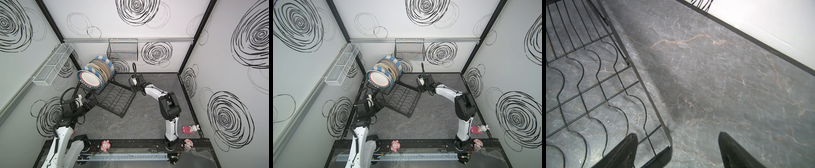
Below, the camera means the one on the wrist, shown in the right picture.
1. From the tips of the fingers, how far forward along the approach axis is the dish rack near [589, 81]? Report lengths in cm. Leave out the unit.
11.9
2. You're looking through the wrist camera. How would you move to aim straight at the dish rack near [589, 81]? Report lengths in cm. Leave out the unit. Positive means left and down.
[18.2, -0.3]
